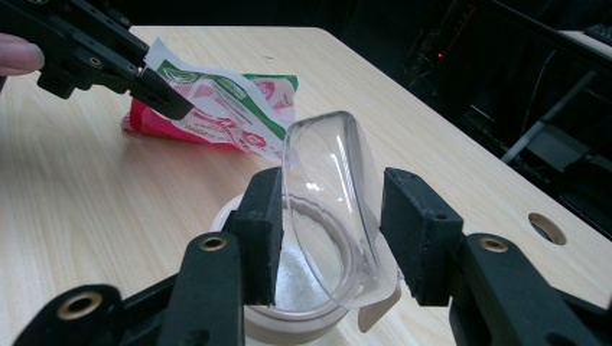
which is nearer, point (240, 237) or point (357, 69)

point (240, 237)

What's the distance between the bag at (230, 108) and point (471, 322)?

0.210m

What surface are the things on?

A light wood-grain tabletop

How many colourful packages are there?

There is one colourful package.

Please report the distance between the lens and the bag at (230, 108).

0.237m

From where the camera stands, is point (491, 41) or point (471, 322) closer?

point (471, 322)

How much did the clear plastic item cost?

I can't tell its price from the photo.

